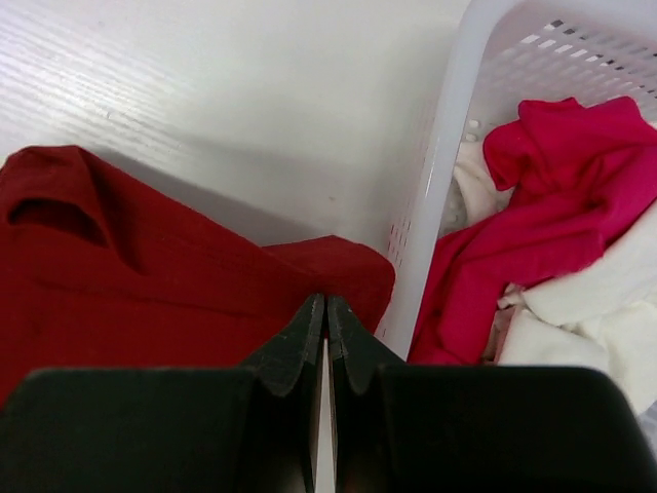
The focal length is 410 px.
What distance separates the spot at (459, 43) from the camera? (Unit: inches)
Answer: 6.9 inches
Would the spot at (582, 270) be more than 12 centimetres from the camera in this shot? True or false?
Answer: true
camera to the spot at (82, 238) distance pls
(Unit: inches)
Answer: 6.9 inches
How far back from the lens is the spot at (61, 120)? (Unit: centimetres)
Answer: 21.1 centimetres
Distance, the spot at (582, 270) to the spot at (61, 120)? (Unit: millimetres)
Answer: 299 millimetres
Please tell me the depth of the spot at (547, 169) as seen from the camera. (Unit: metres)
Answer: 0.242 metres
